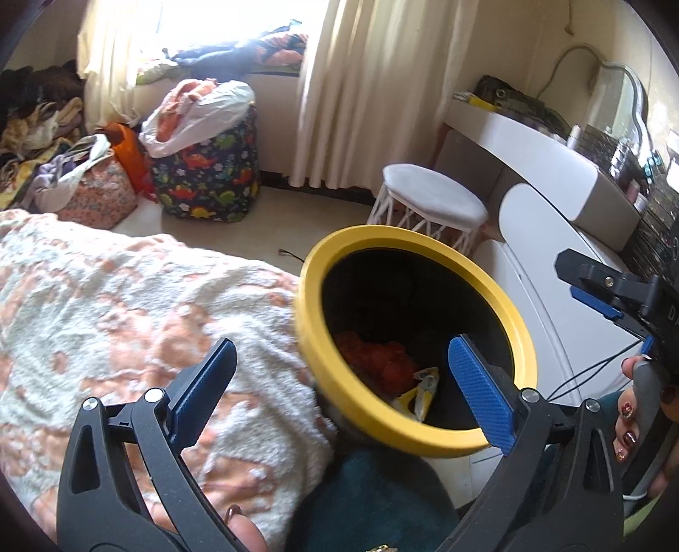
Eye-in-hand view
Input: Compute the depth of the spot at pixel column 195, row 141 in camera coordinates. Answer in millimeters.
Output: 761
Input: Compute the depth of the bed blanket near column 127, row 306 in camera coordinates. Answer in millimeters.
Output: 189
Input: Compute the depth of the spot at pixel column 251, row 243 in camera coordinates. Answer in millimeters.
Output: 1046
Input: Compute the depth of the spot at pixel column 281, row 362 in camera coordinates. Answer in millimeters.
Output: 208
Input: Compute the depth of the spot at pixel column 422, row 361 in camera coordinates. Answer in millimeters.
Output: 384
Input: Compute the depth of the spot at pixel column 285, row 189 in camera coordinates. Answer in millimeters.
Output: 1375
